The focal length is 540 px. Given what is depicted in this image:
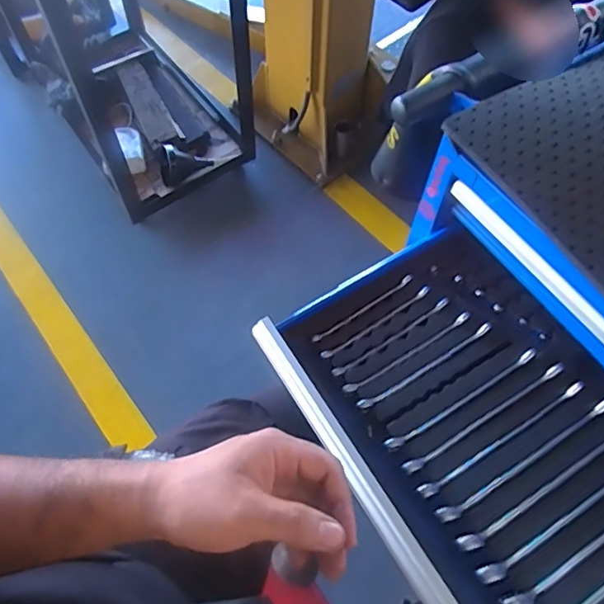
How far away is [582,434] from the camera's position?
610 millimetres

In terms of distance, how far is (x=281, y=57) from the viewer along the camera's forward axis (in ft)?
6.05

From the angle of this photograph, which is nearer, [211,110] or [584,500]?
[584,500]

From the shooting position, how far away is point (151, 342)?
164.7 centimetres

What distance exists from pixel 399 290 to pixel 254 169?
1.24 m

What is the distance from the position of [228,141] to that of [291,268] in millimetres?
497

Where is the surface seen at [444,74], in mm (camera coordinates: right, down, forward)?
(181, -290, 684)

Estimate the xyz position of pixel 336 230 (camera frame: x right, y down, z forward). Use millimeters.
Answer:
(114, -246, 1850)

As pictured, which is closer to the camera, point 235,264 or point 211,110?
point 235,264

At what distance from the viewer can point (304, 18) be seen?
5.640 ft

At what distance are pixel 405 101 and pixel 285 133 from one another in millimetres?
1290

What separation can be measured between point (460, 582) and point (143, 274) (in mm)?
1348

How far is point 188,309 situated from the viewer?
1674mm

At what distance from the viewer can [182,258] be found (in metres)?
1.70

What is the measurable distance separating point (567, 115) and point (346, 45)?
1.18 meters

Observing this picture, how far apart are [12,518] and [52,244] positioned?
1467 millimetres

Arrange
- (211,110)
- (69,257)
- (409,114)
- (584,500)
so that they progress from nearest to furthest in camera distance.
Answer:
(584,500)
(409,114)
(69,257)
(211,110)

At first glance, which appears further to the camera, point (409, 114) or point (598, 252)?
point (409, 114)

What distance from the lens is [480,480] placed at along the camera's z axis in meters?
0.59

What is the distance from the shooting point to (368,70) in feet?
5.74

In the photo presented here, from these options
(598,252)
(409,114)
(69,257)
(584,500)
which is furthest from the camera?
(69,257)

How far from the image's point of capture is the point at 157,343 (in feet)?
5.41

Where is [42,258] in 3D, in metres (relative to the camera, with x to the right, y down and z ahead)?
(-0.814, -0.134, 1.622)
